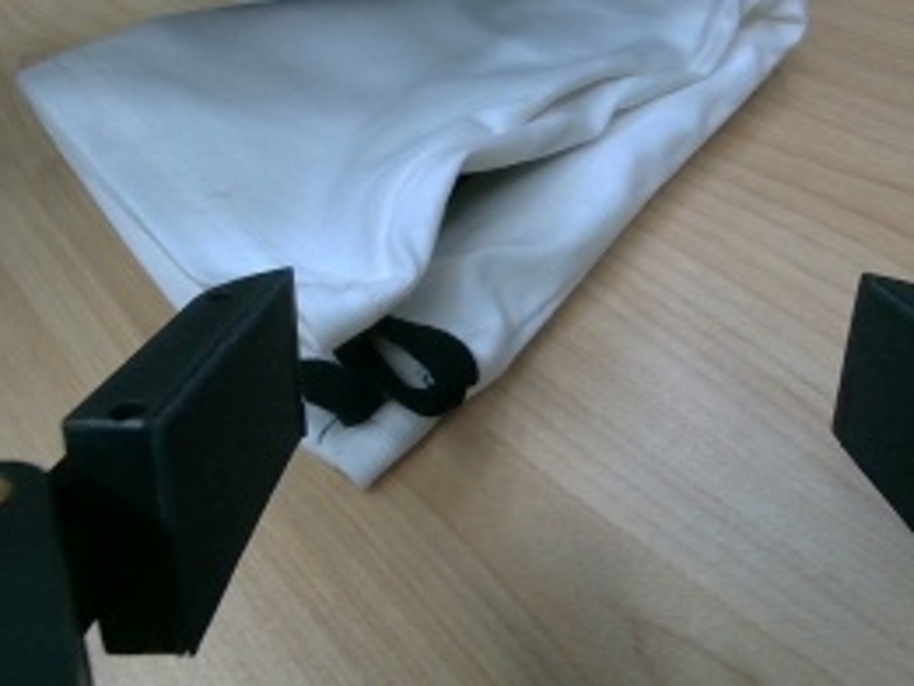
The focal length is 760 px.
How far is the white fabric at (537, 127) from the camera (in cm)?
20.1
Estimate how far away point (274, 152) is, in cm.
20.0
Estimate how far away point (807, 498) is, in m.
0.140
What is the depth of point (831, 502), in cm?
13.9
